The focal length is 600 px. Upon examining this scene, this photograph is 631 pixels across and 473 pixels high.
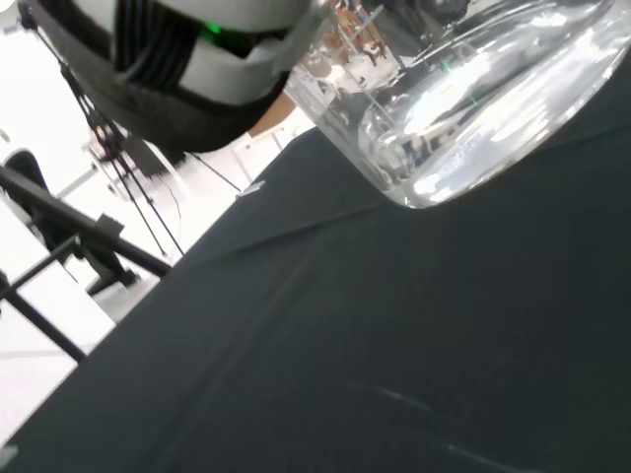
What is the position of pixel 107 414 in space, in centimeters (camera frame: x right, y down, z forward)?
(-16.1, 13.6, 46.5)

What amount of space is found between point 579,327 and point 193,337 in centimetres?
31.7

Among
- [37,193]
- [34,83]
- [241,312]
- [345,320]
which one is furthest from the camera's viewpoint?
[34,83]

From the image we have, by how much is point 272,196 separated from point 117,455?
37.8cm

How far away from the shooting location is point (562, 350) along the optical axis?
0.871ft

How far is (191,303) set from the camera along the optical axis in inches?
22.36

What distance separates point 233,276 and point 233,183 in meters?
4.12

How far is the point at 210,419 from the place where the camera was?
37.8 centimetres

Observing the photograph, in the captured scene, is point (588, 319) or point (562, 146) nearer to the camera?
point (588, 319)

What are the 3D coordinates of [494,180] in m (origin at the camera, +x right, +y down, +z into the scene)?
(0.126, -0.041, 0.433)

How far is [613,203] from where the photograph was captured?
0.33 m

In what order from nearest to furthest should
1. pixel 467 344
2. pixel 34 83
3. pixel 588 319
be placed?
pixel 588 319
pixel 467 344
pixel 34 83

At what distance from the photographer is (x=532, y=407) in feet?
0.81

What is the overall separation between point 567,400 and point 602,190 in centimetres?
15.4

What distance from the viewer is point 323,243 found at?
51.1 cm

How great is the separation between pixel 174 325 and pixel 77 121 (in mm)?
5865

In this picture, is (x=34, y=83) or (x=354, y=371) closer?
(x=354, y=371)

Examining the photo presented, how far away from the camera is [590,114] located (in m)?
0.43

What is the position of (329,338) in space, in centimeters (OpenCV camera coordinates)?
(0.7, 6.4, 37.9)

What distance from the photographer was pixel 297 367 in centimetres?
37.3

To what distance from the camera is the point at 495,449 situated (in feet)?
0.79

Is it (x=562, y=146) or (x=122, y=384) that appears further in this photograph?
(x=122, y=384)

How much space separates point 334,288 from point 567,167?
0.574 feet
